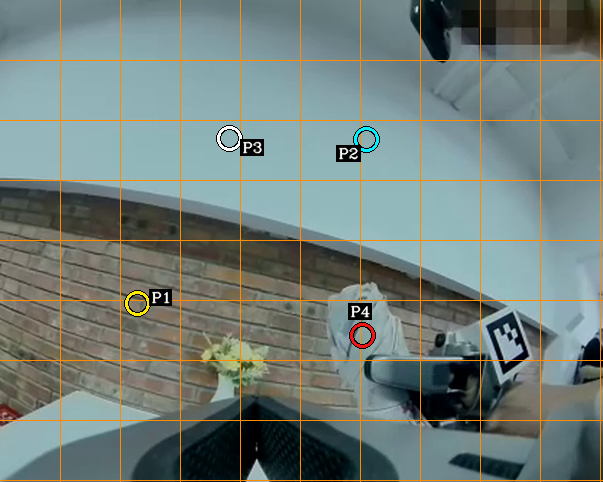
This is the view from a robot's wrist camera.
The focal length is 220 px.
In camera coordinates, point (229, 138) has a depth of 69 cm.
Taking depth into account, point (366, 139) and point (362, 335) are 89 cm apart.
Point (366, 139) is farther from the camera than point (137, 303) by 36 cm.
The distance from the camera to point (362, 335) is 20 cm.
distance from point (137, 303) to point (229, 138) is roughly 62 cm
